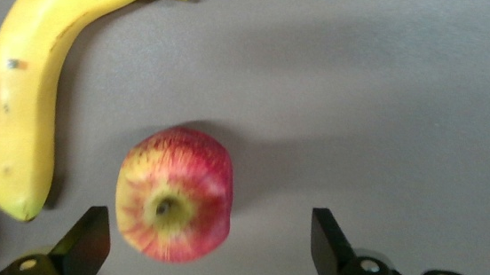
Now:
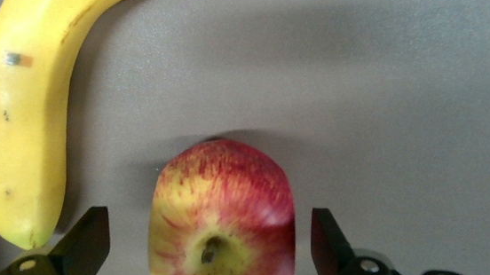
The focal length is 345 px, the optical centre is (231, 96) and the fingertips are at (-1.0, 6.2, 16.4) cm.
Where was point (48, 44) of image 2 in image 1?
[40, 52]
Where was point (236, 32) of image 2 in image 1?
[192, 42]
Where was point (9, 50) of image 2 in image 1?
[9, 56]
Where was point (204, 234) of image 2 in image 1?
[157, 192]
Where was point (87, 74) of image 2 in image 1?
[72, 76]
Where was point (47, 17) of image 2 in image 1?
[39, 31]
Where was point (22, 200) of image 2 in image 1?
[18, 177]
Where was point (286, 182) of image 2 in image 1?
[225, 155]
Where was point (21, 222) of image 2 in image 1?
[17, 195]
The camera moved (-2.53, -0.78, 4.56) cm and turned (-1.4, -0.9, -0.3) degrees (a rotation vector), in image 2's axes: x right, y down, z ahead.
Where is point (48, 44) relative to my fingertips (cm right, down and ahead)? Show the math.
In image 1: (40, 52)
Lens distortion: small
Corrected for the turn = (40, 52) rotated by (1.4, 0.9, 0.3) degrees = (47, 43)
Disparity in x = 47 − 48 = -1 px, too small to triangulate
Depth ≈ 15.5 cm
Right of the camera = (x − centre x) × depth ÷ focal length = (48 − 231) × 15.5 ÷ 345 = -8.2 cm
Down from the camera = (y − centre y) × depth ÷ focal length = (44 − 96) × 15.5 ÷ 345 = -2.3 cm
From the fingertips = (right, down, depth) − fingertips = (-8.2, -2.3, 15.5) − (-1.0, 6.2, 16.4) = (-7.2, -8.5, -0.9) cm
Between the fingers? no
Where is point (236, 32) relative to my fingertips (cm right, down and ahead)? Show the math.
In image 1: (192, 42)
Lens distortion: small
Corrected for the turn = (192, 42) rotated by (1.4, 0.9, 0.3) degrees = (198, 33)
Disparity in x = 198 − 236 = -38 px
Pixels from centre = 198 − 231 = -33 px
Depth = (focal length × move right − pixels from centre × move ahead) ÷ disparity = (345 × (-2.53) − (-33) × 4.56) ÷ (-38) = (-872.85 − (-150.48)) ÷ (-38) = -722.37 ÷ (-38) = 19.0 cm
Right of the camera = (x − centre x) × depth ÷ focal length = (236 − 231) × 19.0 ÷ 345 = 0.3 cm
Down from the camera = (y − centre y) × depth ÷ focal length = (32 − 96) × 19.0 ÷ 345 = -3.5 cm
From the fingertips = (right, down, depth) − fingertips = (0.3, -3.5, 19.0) − (-1.0, 6.2, 16.4) = (1.3, -9.7, 2.6) cm
Between the fingers? no
